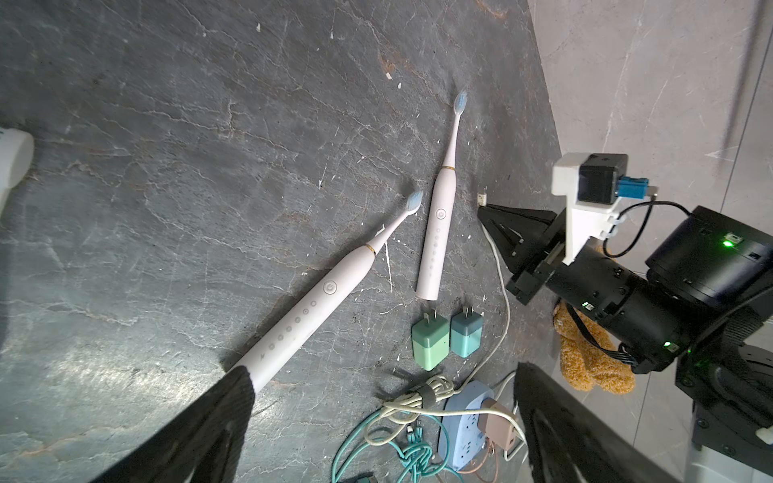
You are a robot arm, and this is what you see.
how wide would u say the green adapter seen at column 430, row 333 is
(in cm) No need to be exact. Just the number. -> 4
